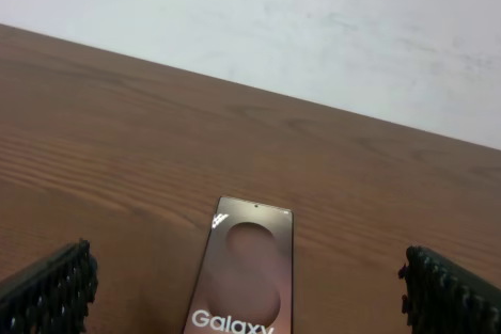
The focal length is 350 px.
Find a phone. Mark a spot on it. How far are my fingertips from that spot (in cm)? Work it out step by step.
Where the fingertips would meet: at (253, 265), depth: about 9.5 cm
Phone: at (240, 302), depth: about 25.6 cm
Ahead = object depth - fingertip depth = 25.6 - 9.5 = 16.1 cm
Right of the fingertips: about -1.1 cm
Down from the fingertips: about 8.5 cm
Straight-line distance = sqrt(ahead^2 + right^2 + down^2) = sqrt(16.1^2 + (-1.1)^2 + 8.5^2) = 18.2 cm
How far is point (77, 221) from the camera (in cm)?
29.2
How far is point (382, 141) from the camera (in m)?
0.56
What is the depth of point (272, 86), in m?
0.61
